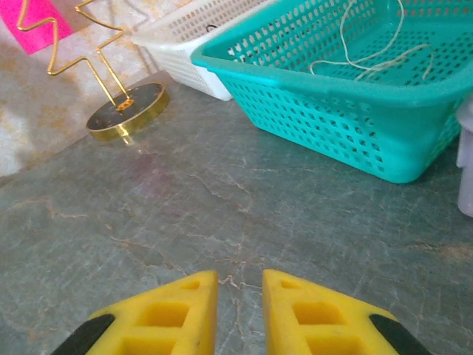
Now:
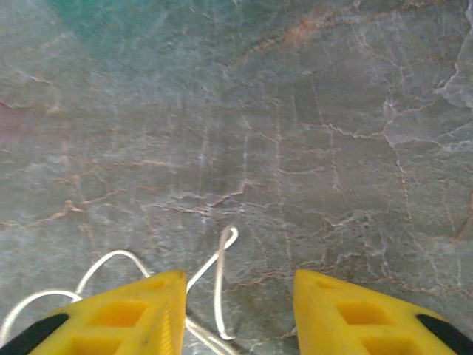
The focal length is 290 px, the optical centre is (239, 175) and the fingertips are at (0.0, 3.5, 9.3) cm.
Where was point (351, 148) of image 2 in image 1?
out of view
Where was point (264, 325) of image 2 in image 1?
out of view
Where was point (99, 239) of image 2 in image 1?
[244, 316]
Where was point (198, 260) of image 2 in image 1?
out of view
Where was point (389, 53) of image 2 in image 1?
out of view
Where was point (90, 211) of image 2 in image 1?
[245, 292]
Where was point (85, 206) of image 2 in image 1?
[242, 286]
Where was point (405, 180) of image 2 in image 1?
out of view
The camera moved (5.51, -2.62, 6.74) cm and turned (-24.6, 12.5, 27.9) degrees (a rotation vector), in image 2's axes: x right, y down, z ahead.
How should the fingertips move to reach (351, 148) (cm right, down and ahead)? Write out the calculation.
Match in image 1: out of view, so can't triangulate
Depth by eye ~ 11.1 cm
Right of the camera = (x - centre x) * depth / focal length = (351 - 239) * 11.1 / 290 = 4.3 cm
Down from the camera = (y - centre y) * depth / focal length = (148 - 175) * 11.1 / 290 = -1.0 cm
From the fingertips = (right, down, depth) - fingertips = (4.3, -1.0, 11.1) - (0.0, 3.5, 9.3) = (4.3, -4.5, 1.8) cm
Between the fingers? no
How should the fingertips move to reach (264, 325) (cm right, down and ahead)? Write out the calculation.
Match in image 1: out of view, so can't triangulate
Depth by eye ~ 11.0 cm
Right of the camera = (x - centre x) * depth / focal length = (264 - 239) * 11.0 / 290 = 0.9 cm
Down from the camera = (y - centre y) * depth / focal length = (325 - 175) * 11.0 / 290 = 5.7 cm
From the fingertips = (right, down, depth) - fingertips = (0.9, 5.7, 11.0) - (0.0, 3.5, 9.3) = (0.9, 2.2, 1.7) cm
Between the fingers? no
